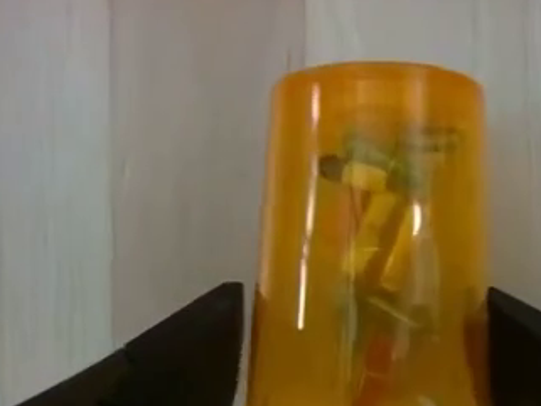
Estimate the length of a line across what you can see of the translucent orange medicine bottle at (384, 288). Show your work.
Actual size ≈ 4.1 cm
Opposite edges: (257, 288), (486, 288)
Size in pixels = 486 − 257 = 229 px
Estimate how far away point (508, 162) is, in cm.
11.9
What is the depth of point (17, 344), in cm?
14.2
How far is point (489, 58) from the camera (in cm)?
12.0
